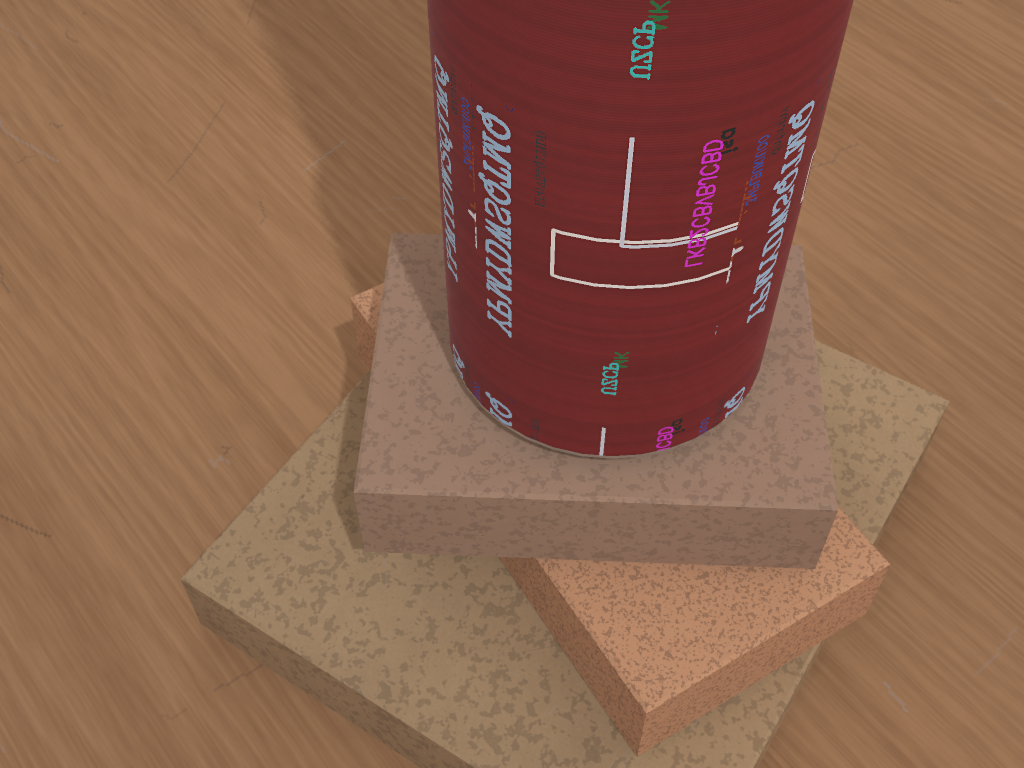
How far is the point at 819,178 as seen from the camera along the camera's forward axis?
0.400 metres

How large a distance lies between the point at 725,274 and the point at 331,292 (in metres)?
0.190

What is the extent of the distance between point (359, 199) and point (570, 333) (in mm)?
199

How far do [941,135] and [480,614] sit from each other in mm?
244

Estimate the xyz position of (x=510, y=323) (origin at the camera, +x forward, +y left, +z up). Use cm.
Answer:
(21.7, 0.0, 1.1)

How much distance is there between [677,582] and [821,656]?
64mm

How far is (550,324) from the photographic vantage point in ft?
0.693

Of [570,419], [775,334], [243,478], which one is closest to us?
[570,419]

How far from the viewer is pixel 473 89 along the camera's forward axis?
182 mm

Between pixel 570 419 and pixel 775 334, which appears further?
pixel 775 334

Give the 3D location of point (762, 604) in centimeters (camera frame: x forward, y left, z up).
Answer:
(25.2, -5.1, -4.5)

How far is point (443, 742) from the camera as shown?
259mm

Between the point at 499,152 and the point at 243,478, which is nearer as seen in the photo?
the point at 499,152

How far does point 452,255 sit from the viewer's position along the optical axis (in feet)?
0.733

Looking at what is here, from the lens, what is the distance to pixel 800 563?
0.834 feet

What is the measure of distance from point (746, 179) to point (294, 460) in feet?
0.509

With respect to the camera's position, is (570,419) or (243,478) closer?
(570,419)

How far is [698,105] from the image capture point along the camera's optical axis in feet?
0.560

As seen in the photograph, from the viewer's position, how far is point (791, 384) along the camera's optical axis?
0.255m

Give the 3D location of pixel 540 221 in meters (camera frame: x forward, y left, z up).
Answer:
(0.193, -0.004, 0.026)

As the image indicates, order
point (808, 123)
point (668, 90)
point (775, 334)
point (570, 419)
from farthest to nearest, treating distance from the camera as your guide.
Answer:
point (775, 334) > point (570, 419) > point (808, 123) > point (668, 90)

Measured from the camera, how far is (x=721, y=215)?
0.190m

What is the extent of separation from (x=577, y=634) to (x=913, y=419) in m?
0.112
